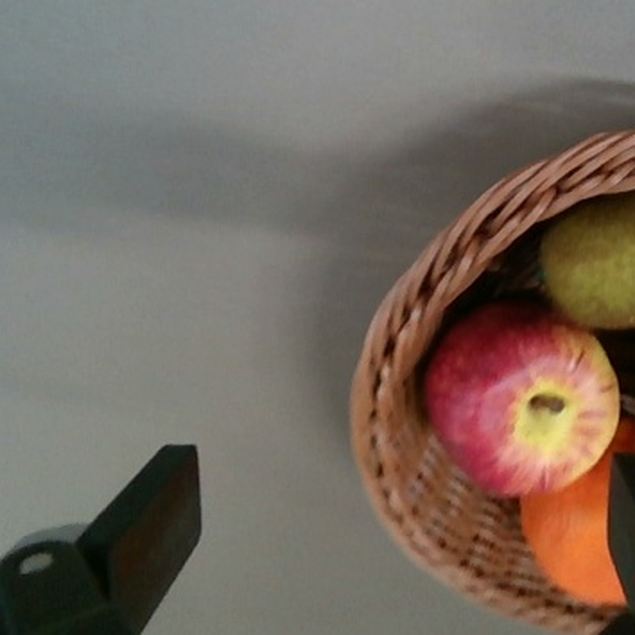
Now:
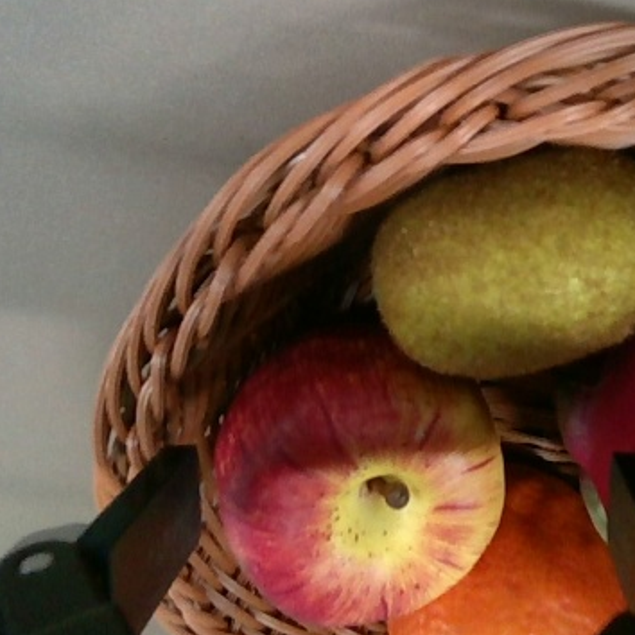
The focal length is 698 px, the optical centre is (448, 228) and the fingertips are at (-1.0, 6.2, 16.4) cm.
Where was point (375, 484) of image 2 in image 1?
[538, 400]
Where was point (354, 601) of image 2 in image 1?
[525, 475]
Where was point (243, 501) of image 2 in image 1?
[461, 405]
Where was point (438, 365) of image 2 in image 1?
[589, 317]
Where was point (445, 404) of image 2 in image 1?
[587, 347]
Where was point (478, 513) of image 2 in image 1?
[605, 420]
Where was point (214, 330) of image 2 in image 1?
[447, 296]
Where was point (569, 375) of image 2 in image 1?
out of view
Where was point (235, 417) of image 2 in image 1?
[448, 353]
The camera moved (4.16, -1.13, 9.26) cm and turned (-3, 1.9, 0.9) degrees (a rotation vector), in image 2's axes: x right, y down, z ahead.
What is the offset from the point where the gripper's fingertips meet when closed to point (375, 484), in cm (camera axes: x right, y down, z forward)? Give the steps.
Match in image 1: (538, 400)
Lens distortion: small
Corrected for the turn = (538, 400) rotated by (3, -1.9, -0.9) degrees = (516, 360)
Shift in x = 516 - 375 = 141 px
Pixels from centre = 516 - 448 = 68 px
Depth = (focal length * move right - pixels from centre * move ahead) / shift = (698 * 4.16 - 68 * 9.26) / 141 = (2903.68 - 629.68) / 141 = 2274 / 141 = 16.1 cm
Right of the camera = (x - centre x) * depth / focal length = (375 - 448) * 16.1 / 698 = -1.7 cm
Down from the camera = (y - centre y) * depth / focal length = (484 - 228) * 16.1 / 698 = 5.9 cm
Offset = (right, down, depth) - fingertips = (-1.7, 5.9, 16.1) - (-1.0, 6.2, 16.4) = (-0.7, -0.3, -0.3) cm
Is that point where the fingertips would close? yes
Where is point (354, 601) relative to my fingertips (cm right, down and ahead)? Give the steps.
Match in image 1: (525, 475)
Lens distortion: small
Corrected for the turn = (525, 475) rotated by (3, -1.9, -0.9) degrees = (504, 433)
Shift in y = 433 - 601 = -168 px
Pixels from centre = 433 - 228 = 205 px
Depth = (focal length * move down - pixels from centre * move ahead) / shift = (698 * (-1.13) - 205 * 9.26) / (-168) = (-788.74 - 1898.3) / (-168) = -2687.04 / (-168) = 16.0 cm
Right of the camera = (x - centre x) * depth / focal length = (354 - 448) * 16.0 / 698 = -2.2 cm
Down from the camera = (y - centre y) * depth / focal length = (601 - 228) * 16.0 / 698 = 8.6 cm
Offset = (right, down, depth) - fingertips = (-2.2, 8.6, 16.0) - (-1.0, 6.2, 16.4) = (-1.2, 2.4, -0.4) cm
Is that point where the fingertips would close? no
